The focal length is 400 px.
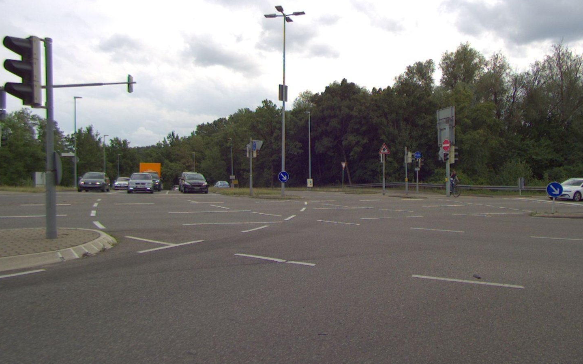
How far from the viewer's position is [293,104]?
7520cm

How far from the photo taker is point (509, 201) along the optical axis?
21175 mm

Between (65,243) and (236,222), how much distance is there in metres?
4.69

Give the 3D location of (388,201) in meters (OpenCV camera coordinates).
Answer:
(4.82, 0.93, 19.79)

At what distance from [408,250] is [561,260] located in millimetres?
2556

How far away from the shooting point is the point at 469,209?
16.7 m

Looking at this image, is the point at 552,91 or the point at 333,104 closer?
the point at 333,104

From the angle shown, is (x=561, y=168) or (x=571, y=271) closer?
(x=571, y=271)

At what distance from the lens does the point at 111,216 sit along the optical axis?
1140 centimetres

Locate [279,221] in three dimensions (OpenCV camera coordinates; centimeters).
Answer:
(-34, 106, 1128)

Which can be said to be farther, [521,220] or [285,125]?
[285,125]

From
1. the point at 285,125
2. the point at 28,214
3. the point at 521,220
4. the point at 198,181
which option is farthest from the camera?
the point at 285,125

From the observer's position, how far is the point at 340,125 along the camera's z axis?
51109 millimetres

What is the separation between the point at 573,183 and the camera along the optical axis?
25015 mm

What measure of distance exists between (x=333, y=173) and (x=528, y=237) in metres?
43.1

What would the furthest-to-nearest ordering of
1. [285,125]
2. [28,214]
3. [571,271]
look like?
[285,125]
[28,214]
[571,271]

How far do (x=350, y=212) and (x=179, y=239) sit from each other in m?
7.88

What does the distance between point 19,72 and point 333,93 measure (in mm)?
44612

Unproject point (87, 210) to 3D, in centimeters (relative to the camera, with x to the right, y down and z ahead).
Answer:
(-636, 85, 1269)

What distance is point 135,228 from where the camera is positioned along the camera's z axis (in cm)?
919

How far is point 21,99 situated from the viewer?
6982 millimetres

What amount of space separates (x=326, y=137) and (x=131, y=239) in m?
40.7

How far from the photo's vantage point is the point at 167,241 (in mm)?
7742
